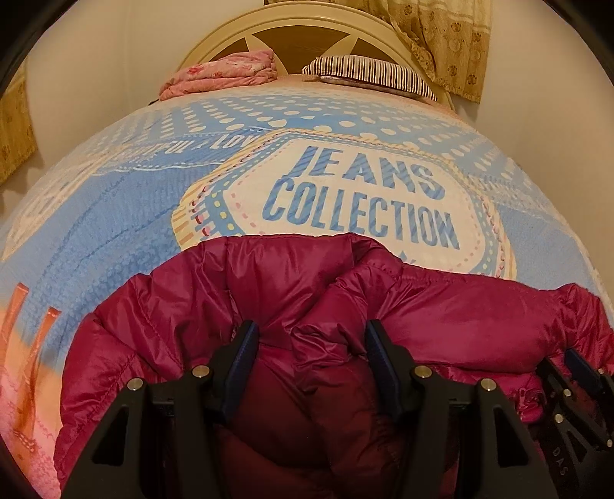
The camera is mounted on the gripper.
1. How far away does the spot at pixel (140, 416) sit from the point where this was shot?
Roughly 1.8 inches.
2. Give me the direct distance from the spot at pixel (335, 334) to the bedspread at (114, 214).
Roughly 9.3 inches.
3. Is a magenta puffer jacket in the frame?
Yep.
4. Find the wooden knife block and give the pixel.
Not in this picture.
